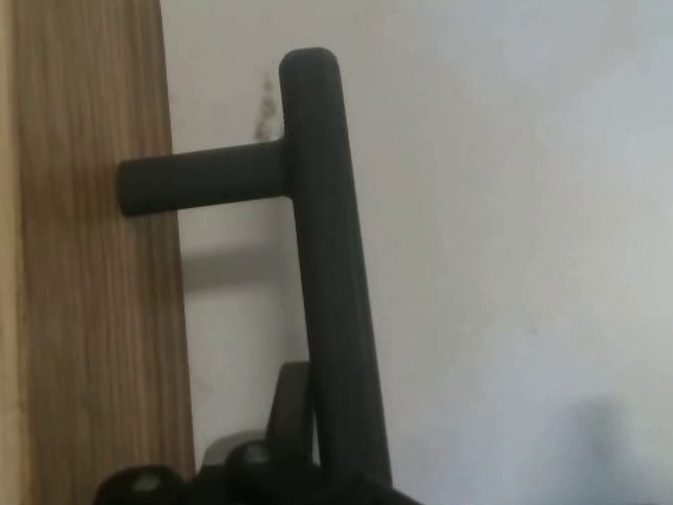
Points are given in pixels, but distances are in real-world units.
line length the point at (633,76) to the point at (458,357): 0.104 m
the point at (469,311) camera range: 0.253 m
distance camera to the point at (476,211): 0.259 m
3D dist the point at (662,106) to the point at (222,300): 0.149 m
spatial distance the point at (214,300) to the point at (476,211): 0.086 m
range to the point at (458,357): 0.251 m
